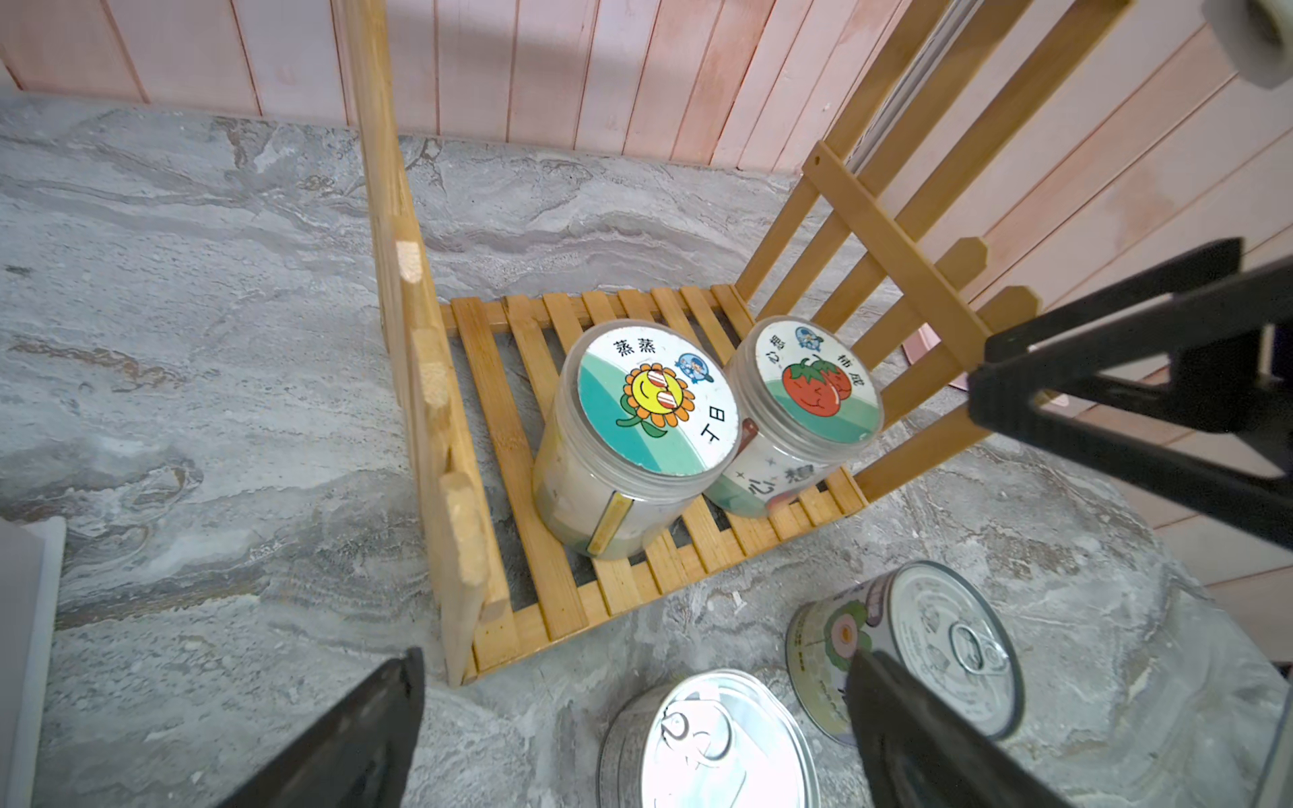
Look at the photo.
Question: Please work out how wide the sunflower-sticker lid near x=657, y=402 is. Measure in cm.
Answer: 7.3 centimetres

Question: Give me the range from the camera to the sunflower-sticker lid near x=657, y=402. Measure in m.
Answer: 0.191 metres

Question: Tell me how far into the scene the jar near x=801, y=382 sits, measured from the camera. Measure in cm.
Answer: 22.8 centimetres

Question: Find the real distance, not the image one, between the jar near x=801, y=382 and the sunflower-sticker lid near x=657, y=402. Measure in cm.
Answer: 8.4 centimetres

